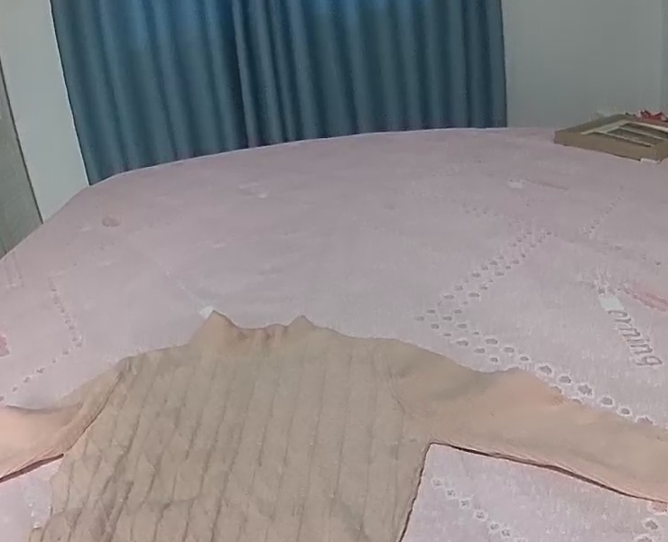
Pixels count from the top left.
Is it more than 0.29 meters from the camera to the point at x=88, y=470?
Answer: Yes.
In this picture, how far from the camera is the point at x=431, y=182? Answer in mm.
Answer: 1212 millimeters.
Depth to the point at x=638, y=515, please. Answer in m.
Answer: 0.370 meters.
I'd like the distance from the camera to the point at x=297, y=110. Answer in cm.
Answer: 227.8 centimeters.
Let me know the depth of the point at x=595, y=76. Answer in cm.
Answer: 214.6 centimeters.
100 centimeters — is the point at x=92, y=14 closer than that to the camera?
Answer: No.
